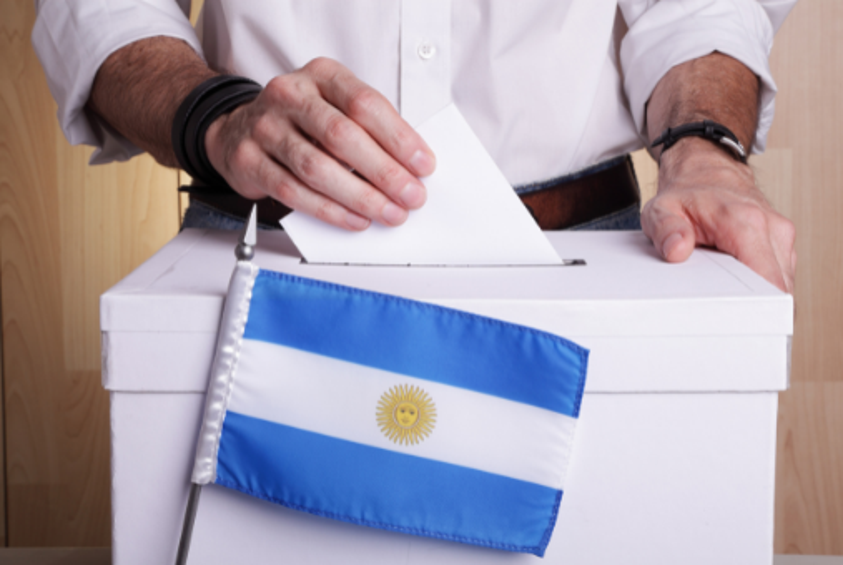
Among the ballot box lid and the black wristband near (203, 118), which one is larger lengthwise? I think the ballot box lid.
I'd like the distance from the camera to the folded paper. The folded paper sits about 77.3 centimeters away.
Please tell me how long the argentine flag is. Roughly 21.7 centimeters at its longest.
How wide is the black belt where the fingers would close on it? I'd say 4.2 centimeters.
